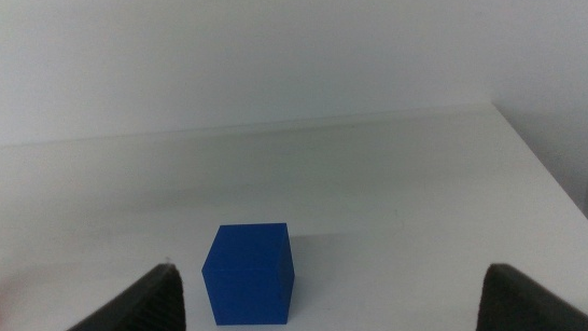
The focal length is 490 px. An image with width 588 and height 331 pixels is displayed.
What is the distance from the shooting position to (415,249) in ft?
1.265

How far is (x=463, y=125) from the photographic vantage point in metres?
0.579

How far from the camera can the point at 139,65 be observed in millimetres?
611

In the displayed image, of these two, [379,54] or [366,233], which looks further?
[379,54]

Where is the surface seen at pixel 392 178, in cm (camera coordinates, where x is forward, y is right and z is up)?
(48.9, 9.9, -1.3)

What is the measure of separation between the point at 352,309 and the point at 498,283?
9.55 inches

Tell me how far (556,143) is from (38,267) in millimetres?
626

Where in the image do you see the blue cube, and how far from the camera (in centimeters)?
[249,274], 30.7 centimeters

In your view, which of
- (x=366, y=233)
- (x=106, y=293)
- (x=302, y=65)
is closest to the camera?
(x=106, y=293)

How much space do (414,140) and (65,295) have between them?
1.263ft

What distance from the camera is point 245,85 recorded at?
0.621 meters

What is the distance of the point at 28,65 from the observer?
2.015 feet

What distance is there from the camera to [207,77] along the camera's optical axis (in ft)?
2.023

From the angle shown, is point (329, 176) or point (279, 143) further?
point (279, 143)

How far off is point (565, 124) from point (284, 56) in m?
0.377

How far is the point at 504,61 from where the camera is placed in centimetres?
60.0

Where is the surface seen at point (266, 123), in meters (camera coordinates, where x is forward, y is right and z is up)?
(0.646, -0.036, 0.056)

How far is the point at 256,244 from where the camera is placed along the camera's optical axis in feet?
1.074
